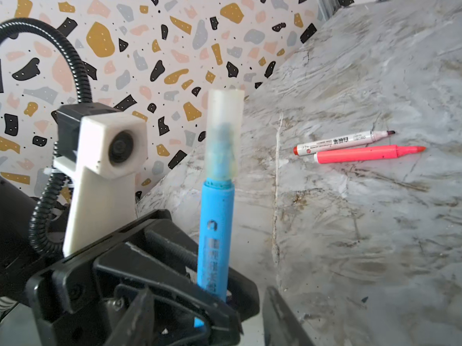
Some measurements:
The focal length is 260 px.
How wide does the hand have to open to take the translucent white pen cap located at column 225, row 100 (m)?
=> Something like 0.014 meters.
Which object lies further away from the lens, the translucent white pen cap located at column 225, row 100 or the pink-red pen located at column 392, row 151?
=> The pink-red pen sits farther back.
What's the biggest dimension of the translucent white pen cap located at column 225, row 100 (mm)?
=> It's 35 millimeters long.
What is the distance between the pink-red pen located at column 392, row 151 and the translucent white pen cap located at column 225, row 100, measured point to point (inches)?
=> Estimated: 11.6 inches.
